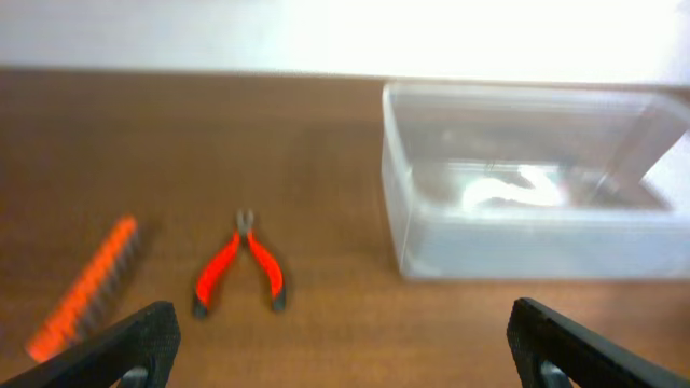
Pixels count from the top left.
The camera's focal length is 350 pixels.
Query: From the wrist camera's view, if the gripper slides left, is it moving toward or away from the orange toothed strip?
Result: toward
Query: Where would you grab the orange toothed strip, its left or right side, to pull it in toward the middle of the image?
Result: right
